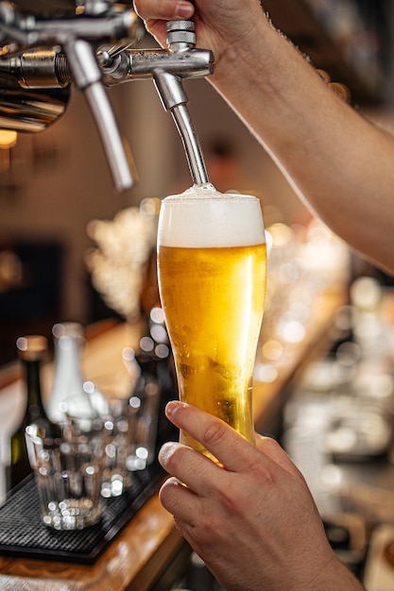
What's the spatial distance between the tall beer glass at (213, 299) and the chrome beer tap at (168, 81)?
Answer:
Approximately 166 millimeters.
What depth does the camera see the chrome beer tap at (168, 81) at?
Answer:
Approximately 889 millimeters.
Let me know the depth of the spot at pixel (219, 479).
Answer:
Approximately 875 millimeters.
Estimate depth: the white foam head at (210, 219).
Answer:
Approximately 915 millimeters.
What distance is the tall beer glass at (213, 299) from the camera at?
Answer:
Approximately 907 millimeters.
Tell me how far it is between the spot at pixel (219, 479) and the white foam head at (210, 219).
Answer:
Approximately 197 millimeters.
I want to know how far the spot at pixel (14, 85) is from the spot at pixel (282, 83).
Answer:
Approximately 348 millimeters.
